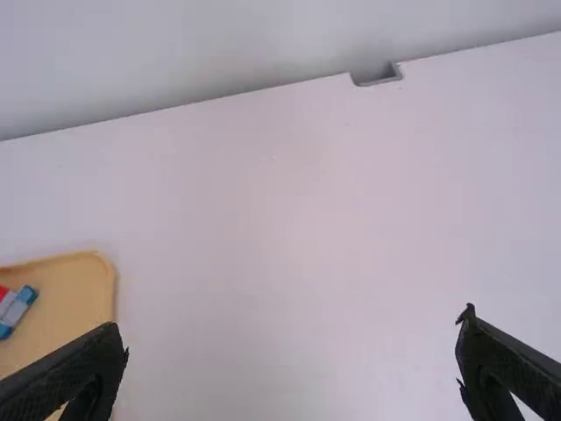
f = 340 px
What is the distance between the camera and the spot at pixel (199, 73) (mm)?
roughly 434mm
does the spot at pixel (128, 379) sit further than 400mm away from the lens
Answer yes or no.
no
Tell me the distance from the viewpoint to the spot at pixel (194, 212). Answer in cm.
roughly 36.4cm
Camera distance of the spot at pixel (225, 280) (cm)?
roughly 32.8cm
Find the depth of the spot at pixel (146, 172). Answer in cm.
roughly 39.1cm
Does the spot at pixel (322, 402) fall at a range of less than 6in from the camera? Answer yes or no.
no
